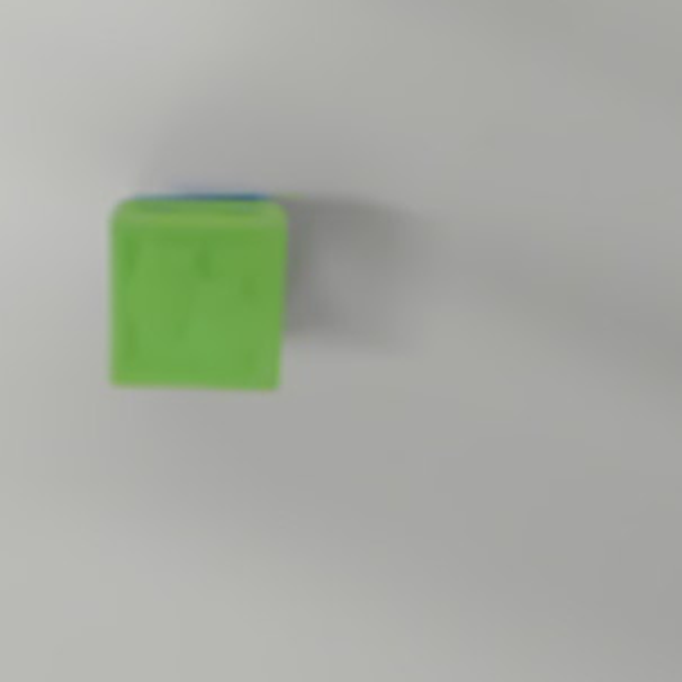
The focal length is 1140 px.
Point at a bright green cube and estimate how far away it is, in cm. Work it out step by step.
Location: (199, 264)
Opposite edges: (113, 290), (284, 295)
Span in pixels = √((284 - 113)² + (295 - 290)²) = 171 px
Actual span ≈ 5.3 cm
Depth = focal length · actual span / span in pixels = 1140 · 5.3 / 171 = 35.3 cm
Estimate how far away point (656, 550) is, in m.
0.49
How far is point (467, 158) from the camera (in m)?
0.44
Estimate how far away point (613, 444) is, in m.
0.47
